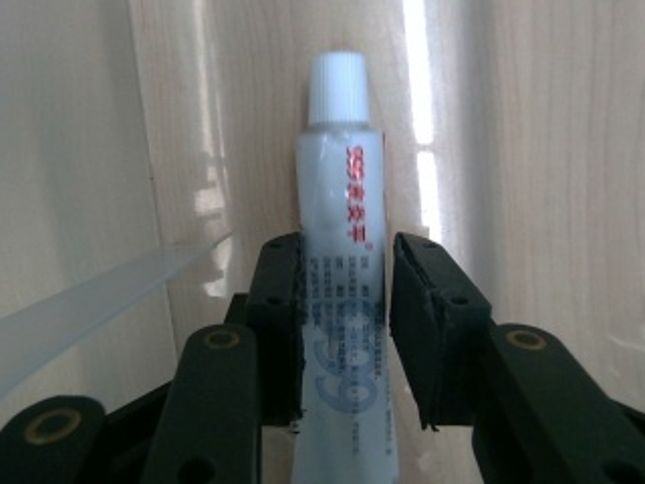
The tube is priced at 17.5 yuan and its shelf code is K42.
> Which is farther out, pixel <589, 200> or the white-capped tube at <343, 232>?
pixel <589, 200>
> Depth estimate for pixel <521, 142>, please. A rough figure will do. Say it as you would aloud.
twelve centimetres
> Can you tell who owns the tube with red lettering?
I can't tell who owns the tube from this photo.
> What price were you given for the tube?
17.5 yuan
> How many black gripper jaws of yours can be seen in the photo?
Two of my black gripper jaws can be seen.
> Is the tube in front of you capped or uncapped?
Capped
